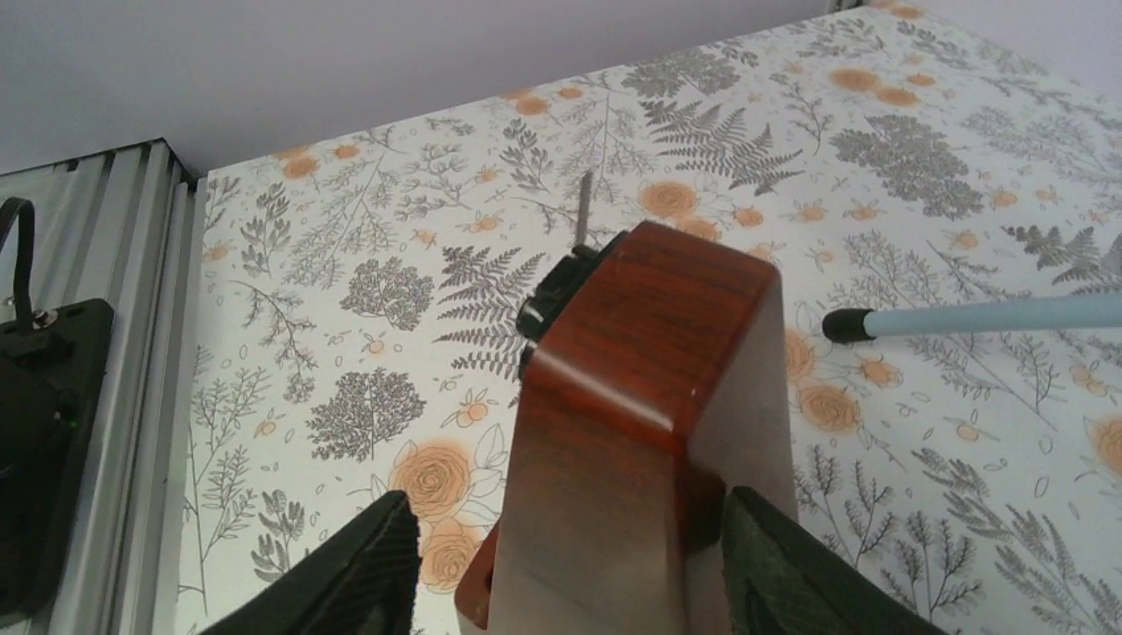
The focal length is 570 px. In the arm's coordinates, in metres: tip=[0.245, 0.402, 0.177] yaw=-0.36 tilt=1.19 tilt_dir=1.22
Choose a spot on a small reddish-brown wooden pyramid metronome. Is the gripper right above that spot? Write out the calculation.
Small reddish-brown wooden pyramid metronome: at (652, 426)
Spot straight below the gripper: (574, 524)
Gap right in the picture ≈ 0.012 m
Gap up in the picture ≈ 0.001 m
Picture right, in the arm's axes = (cos(yaw), sin(yaw)) = (cos(-0.36), sin(-0.36)) = (0.936, -0.352)
Picture up, in the arm's axes = (-sin(yaw), cos(yaw)) = (0.352, 0.936)
Move = gap right × picture right + gap up × picture up = 0.012 × (0.936, -0.352) + 0.001 × (0.352, 0.936) = (0.012, -0.003) m
Target = tip + move = (0.245, 0.402) + (0.012, -0.003) = (0.257, 0.399) m
Distance to move = √(0.012² + (-0.003)²) = 0.012 m
Lined up (within 0.02 m)? 0.012 < 0.02, so yes
